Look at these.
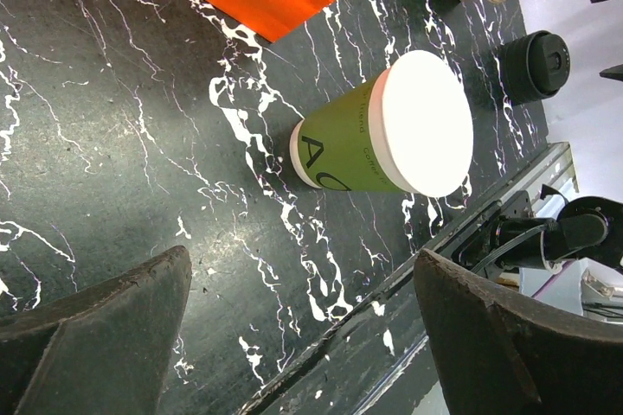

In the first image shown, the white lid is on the right.
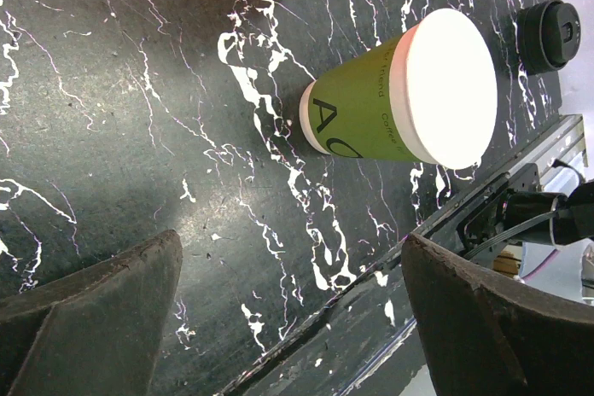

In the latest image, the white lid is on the right.
